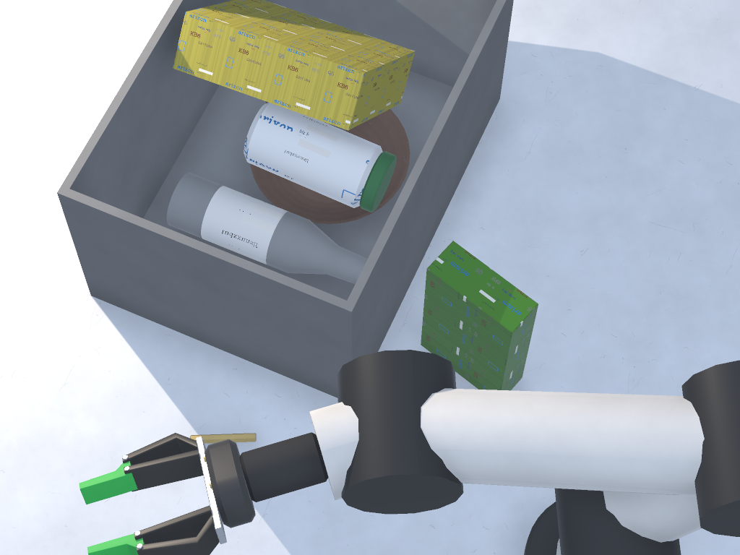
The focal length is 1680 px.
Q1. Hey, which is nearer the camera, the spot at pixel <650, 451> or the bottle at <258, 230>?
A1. Pretty sure it's the spot at pixel <650, 451>.

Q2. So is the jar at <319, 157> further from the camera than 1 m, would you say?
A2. Yes

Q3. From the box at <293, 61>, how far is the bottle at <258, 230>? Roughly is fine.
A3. My estimate is 0.2 m.

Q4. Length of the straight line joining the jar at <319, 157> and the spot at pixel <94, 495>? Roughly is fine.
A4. roughly 0.4 m

